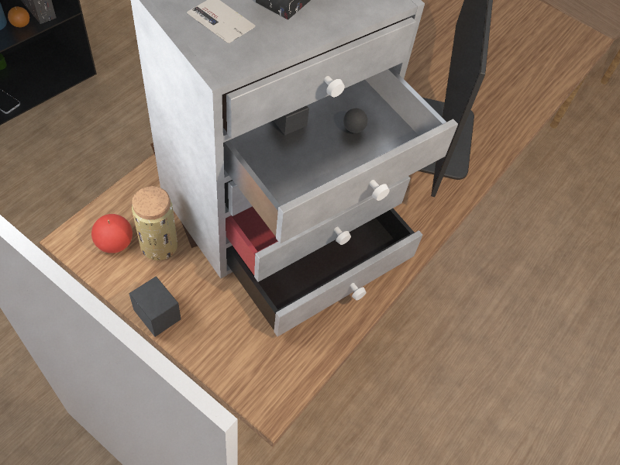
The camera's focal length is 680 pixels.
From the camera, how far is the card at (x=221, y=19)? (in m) 0.96 m.
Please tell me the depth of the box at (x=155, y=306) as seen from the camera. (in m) 1.18 m.
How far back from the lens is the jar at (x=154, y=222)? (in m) 1.19 m.
